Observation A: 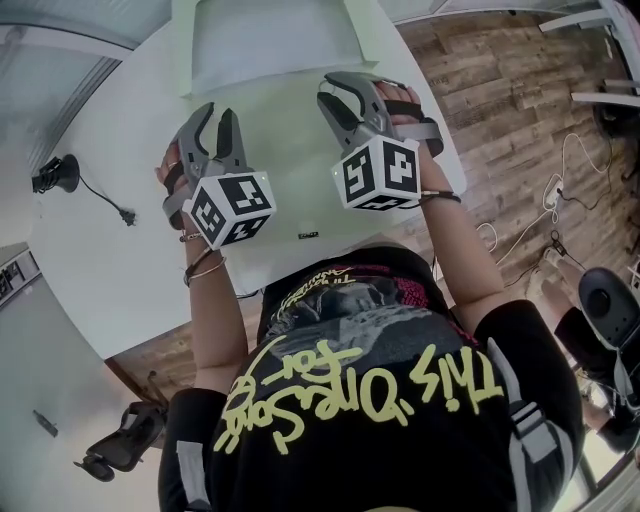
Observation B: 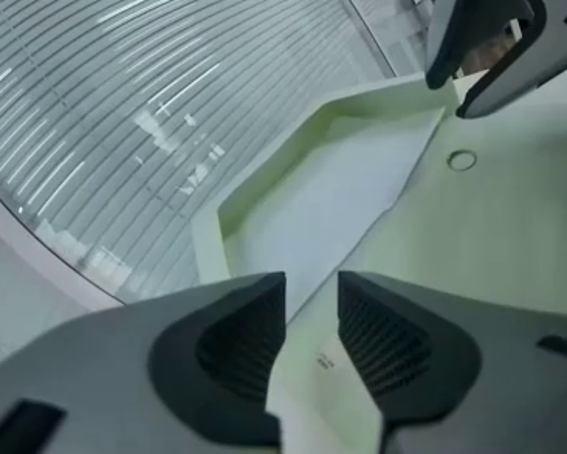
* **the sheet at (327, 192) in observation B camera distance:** 253 mm
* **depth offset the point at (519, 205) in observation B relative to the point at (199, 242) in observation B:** -151 mm
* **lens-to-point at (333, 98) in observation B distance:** 286 mm
